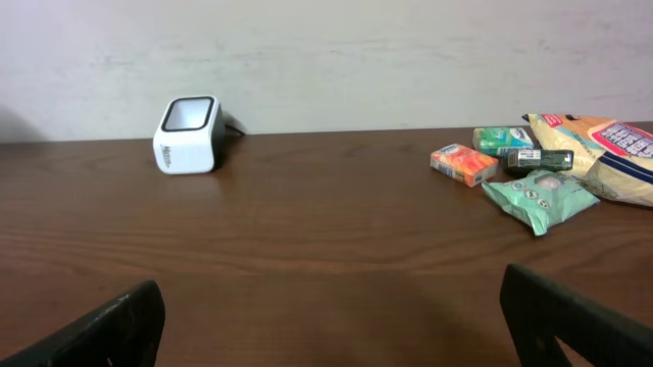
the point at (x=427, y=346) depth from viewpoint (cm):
25.4
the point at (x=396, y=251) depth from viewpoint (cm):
34.4
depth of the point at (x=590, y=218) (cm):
37.1
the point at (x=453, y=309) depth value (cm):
28.0
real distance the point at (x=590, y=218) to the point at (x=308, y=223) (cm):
32.0
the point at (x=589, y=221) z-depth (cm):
36.8
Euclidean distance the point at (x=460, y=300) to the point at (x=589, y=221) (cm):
20.4
